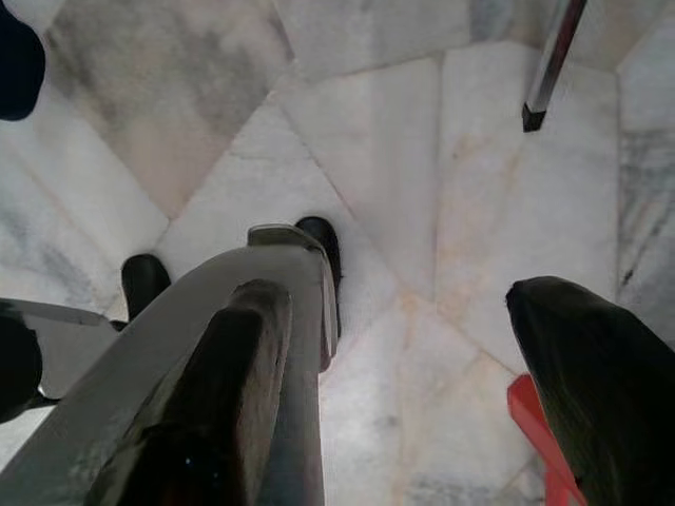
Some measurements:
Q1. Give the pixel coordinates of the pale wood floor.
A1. I don't see the pale wood floor anywhere in the frame.

